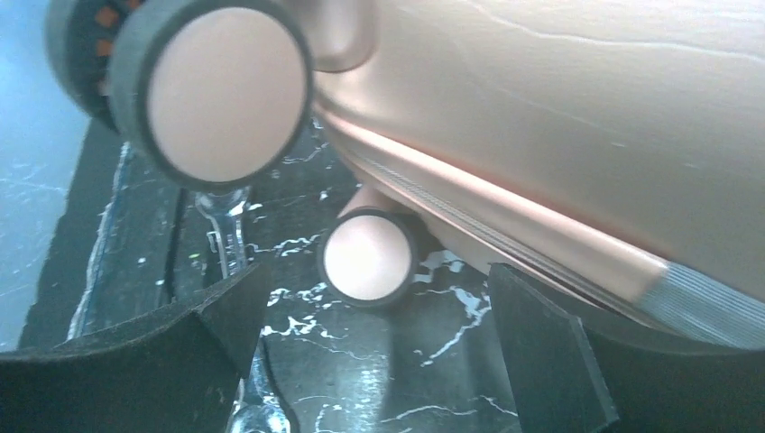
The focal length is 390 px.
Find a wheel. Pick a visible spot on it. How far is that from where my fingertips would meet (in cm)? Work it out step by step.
Where the fingertips would meet: pixel (378, 270), depth ≈ 14.9 cm
Wheel: pixel (367, 247), depth ≈ 21.3 cm
Forward = object depth − fingertip depth = 21.3 − 14.9 = 6.4 cm
Right of the fingertips ≈ -0.7 cm
Down from the fingertips ≈ -0.4 cm
Total distance = √(forward² + right² + down²) = √(6.4² + (-0.7)² + (-0.4)²) = 6.5 cm
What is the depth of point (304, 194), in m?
0.302
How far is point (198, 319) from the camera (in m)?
0.093
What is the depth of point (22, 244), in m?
0.346
